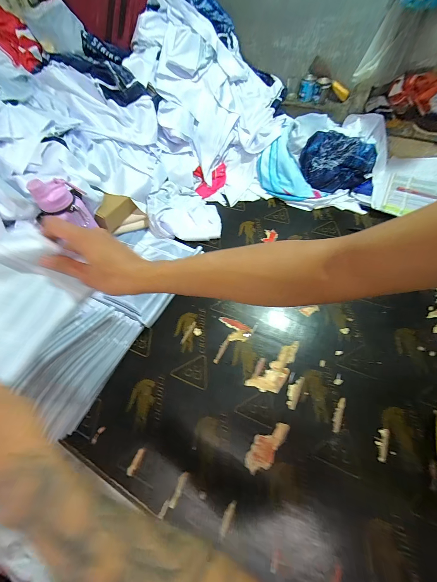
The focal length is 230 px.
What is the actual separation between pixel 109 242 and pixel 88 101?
67.3 centimetres

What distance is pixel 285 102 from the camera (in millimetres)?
890

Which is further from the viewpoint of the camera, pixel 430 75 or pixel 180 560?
pixel 430 75

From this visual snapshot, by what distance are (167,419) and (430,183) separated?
1.08 metres

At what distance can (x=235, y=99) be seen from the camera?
83.7 cm

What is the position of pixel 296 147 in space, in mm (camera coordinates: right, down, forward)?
(268, -491, 795)

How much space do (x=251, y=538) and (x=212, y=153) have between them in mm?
1056

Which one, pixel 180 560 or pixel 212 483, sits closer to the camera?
pixel 180 560

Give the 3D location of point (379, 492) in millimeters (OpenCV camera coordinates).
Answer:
(289, 362, 418)

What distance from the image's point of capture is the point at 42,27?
0.70m

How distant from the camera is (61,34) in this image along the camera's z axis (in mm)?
721

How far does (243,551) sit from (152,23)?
1.28 meters

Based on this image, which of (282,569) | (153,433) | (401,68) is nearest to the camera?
(282,569)

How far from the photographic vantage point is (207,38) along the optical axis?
2.462 ft

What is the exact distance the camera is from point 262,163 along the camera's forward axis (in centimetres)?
87.4

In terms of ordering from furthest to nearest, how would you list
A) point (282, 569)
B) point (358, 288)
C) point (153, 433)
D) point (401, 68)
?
point (401, 68) → point (153, 433) → point (282, 569) → point (358, 288)

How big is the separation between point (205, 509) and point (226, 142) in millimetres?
1058

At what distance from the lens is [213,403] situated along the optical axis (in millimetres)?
517

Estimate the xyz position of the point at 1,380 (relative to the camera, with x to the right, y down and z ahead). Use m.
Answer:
(-0.230, 0.095, 0.246)

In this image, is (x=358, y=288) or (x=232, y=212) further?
(x=232, y=212)

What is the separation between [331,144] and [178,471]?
1.00 m

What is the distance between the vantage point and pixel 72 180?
576 millimetres

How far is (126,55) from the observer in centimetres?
71.9
